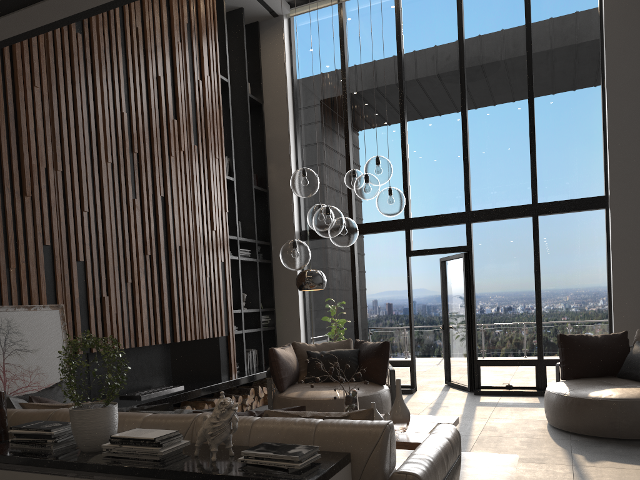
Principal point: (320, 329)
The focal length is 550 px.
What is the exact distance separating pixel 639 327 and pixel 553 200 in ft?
6.33

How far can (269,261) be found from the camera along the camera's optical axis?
851cm

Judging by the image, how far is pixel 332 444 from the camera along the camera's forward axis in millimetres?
2348

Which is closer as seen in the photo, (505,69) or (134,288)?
(134,288)

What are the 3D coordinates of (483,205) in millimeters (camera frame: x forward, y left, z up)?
(7529, -2250, 1695)

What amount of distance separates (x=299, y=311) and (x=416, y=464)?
20.3 ft

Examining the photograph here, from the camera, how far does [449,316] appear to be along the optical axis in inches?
329

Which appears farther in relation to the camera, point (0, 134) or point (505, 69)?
point (505, 69)

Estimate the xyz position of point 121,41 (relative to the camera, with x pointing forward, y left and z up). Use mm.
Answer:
(5518, 2002, 2900)

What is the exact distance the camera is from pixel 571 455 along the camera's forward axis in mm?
4445

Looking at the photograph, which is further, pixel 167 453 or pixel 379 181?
pixel 379 181

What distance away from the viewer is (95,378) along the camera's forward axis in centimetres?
565

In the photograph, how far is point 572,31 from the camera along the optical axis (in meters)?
6.97

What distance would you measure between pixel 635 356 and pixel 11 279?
18.8ft

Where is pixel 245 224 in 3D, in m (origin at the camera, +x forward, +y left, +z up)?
(8.18, 1.11, 1.56)

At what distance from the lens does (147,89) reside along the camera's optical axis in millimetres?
5842

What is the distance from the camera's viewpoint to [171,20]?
624 centimetres

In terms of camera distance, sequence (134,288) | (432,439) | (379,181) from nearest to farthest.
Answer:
(432,439)
(379,181)
(134,288)

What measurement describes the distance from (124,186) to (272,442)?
3.96 m

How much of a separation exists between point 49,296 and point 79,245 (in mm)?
560

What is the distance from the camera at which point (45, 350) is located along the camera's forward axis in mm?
4513

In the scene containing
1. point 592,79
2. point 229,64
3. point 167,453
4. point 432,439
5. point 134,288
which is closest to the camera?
point 167,453

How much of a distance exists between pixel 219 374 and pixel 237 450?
183 inches
